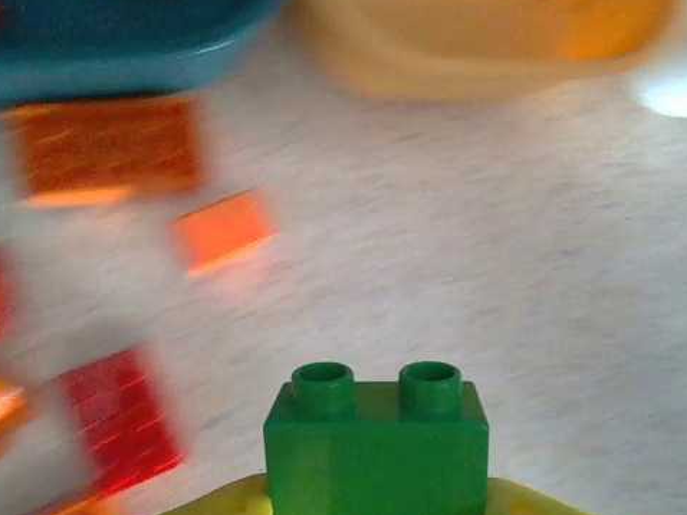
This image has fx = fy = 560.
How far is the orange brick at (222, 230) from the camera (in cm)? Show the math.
Actual size ≈ 3.1 cm
Endpoints: (184, 247), (265, 213)
Size in the image = sqrt((265 - 184)^2 + (247 - 213)^2) = 88 px
Depth = focal length * actual size / size in the image = 560 * 3.1 / 88 = 19.7 cm
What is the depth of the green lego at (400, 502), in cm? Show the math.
Actual size ≈ 3.0 cm
Endpoints: (272, 502), (485, 502)
Size in the image = 485 - 272 = 213 px
Depth = focal length * actual size / size in the image = 560 * 3.0 / 213 = 7.9 cm
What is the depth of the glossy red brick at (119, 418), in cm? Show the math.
Actual size ≈ 4.6 cm
Endpoints: (98, 362), (143, 480)
Size in the image = sqrt((143 - 98)^2 + (480 - 362)^2) = 126 px
Depth = focal length * actual size / size in the image = 560 * 4.6 / 126 = 20.4 cm
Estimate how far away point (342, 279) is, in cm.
24.7
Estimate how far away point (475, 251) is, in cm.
26.6
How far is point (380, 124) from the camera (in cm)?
25.2
